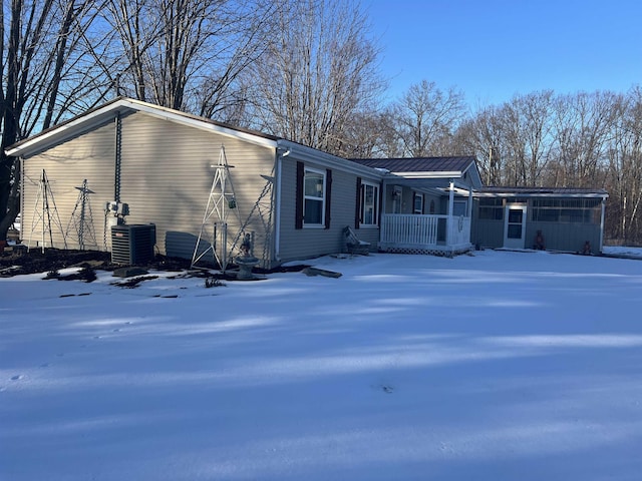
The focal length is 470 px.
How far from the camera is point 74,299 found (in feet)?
21.5

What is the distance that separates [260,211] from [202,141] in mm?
2095

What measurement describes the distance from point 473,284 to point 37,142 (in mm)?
10895

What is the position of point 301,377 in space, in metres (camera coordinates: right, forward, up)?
(-0.15, 3.64, -1.06)

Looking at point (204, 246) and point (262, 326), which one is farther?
point (204, 246)

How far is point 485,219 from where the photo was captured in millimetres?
20094

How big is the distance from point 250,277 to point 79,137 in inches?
259

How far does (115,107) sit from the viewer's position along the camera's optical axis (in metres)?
10.7

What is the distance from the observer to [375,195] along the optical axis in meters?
14.4

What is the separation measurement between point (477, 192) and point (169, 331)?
17.2 meters

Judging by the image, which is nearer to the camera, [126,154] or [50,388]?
[50,388]

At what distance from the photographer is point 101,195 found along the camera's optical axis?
1138 centimetres

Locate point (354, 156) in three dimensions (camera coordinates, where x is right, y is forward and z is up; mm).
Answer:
(1773, 24906, 4420)

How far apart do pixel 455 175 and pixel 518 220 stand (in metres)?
7.87

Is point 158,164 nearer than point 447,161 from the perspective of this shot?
Yes

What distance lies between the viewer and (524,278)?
9344 mm

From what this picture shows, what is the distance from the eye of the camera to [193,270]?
30.2 feet

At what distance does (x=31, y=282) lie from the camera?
7938 millimetres

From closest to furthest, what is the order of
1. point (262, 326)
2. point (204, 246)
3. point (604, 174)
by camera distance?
1. point (262, 326)
2. point (204, 246)
3. point (604, 174)

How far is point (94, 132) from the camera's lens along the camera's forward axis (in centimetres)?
1142

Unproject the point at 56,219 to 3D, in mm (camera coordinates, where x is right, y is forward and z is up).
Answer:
(-6721, 12000, 523)

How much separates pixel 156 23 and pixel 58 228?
309 inches

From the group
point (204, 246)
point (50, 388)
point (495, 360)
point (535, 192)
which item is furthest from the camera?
point (535, 192)
